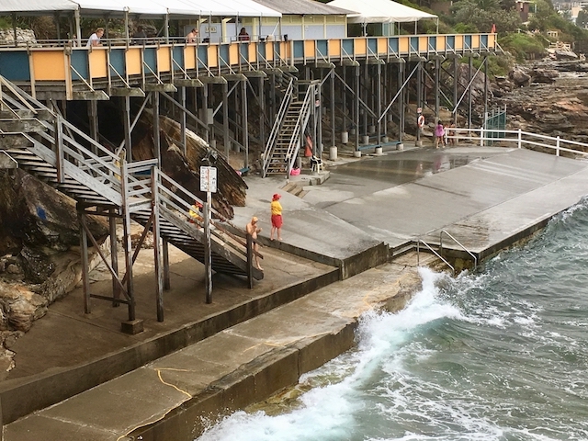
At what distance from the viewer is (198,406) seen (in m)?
13.5

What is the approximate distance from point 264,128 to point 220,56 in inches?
201

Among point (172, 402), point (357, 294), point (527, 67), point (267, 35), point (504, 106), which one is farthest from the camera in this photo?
point (527, 67)

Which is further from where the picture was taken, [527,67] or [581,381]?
[527,67]

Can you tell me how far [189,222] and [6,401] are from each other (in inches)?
275

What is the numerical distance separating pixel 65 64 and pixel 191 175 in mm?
5808

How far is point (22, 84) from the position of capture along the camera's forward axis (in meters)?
17.7

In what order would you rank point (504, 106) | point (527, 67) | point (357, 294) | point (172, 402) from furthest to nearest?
point (527, 67) → point (504, 106) → point (357, 294) → point (172, 402)

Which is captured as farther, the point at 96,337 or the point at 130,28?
the point at 130,28

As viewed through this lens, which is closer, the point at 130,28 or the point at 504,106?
the point at 130,28

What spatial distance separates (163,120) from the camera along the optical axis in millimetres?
24141

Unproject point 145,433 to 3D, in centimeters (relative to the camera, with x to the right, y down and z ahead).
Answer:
(-221, 316, 1254)

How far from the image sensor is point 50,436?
487 inches

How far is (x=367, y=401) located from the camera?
15.4 m

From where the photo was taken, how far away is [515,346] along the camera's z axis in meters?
18.3

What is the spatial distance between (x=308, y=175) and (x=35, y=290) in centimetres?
1524

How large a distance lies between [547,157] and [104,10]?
2313cm

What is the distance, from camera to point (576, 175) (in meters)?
34.2

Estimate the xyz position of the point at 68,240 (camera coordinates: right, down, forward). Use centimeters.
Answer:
(-462, 40, 1728)

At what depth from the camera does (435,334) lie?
18.7m

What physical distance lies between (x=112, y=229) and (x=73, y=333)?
2.24 m

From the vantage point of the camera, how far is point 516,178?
108 feet

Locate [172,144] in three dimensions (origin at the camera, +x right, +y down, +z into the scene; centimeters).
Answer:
(-332, -207, 2300)
